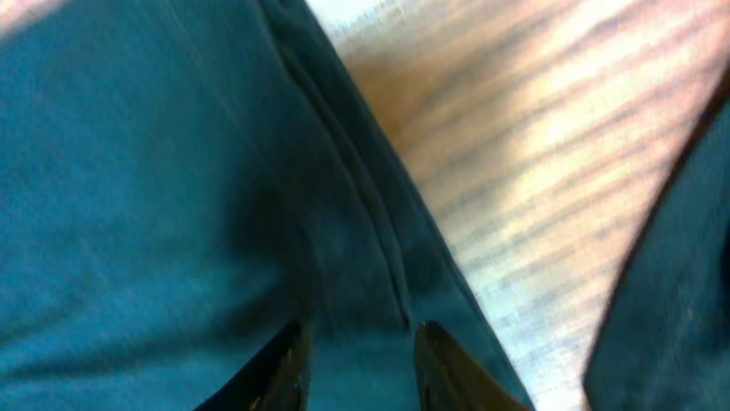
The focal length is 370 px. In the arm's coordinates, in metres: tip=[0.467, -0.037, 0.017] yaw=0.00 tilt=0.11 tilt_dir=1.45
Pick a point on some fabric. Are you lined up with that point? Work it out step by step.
Fabric: pixel (213, 216)
Going straight down, the gripper lands at: (360, 295)
Error right in the image: about -0.043 m
Error up in the image: about 0.025 m
Image right, in the arm's axes = (cos(yaw), sin(yaw)) = (cos(0.00), sin(0.00)) = (1.000, 0.000)
Image up, in the arm's axes = (-sin(yaw), cos(yaw)) = (0.000, 1.000)
Move = error right * image right + error up * image up = -0.043 * (1.000, 0.000) + 0.025 * (0.000, 1.000) = (-0.043, 0.025) m
New position = tip + move = (0.467, -0.037) + (-0.043, 0.025) = (0.424, -0.012) m
Length of the move = sqrt((-0.043)^2 + 0.025^2) = 0.050 m
Lined up (within 0.02 m)? 0.050 >= 0.02, so no
